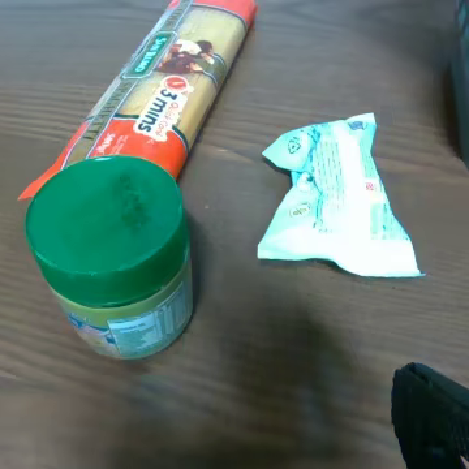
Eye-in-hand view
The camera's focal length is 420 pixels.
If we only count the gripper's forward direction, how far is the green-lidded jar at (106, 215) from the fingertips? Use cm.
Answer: 8.6 cm.
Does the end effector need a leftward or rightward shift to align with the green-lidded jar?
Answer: Left.
